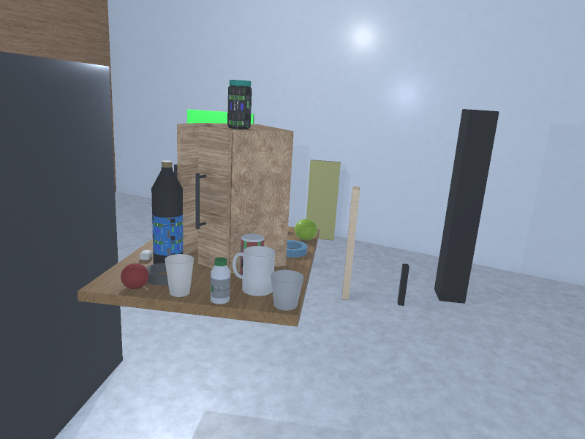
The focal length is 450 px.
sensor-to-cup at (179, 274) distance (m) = 1.12
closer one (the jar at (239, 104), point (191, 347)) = jar at (239, 104)
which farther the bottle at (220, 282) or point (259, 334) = point (259, 334)
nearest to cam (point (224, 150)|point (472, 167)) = point (224, 150)
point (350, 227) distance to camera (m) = 2.76
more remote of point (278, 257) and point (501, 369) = point (501, 369)
